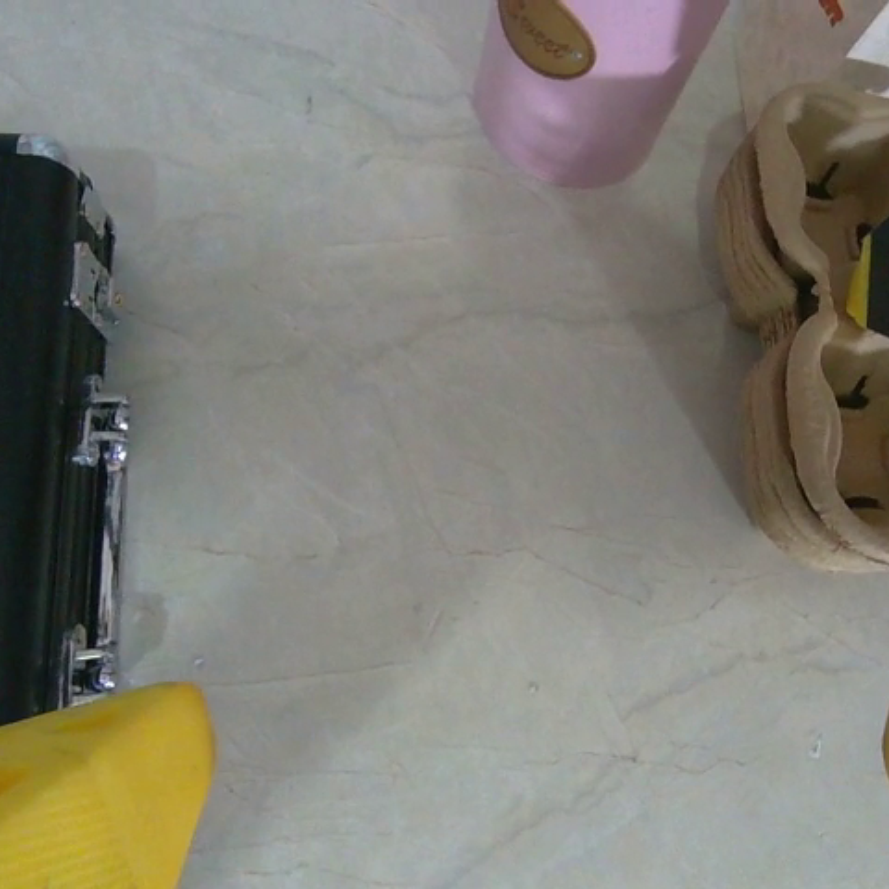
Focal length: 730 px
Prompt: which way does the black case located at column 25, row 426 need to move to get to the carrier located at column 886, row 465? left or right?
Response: right

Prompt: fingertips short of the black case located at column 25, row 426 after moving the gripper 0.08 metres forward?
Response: yes

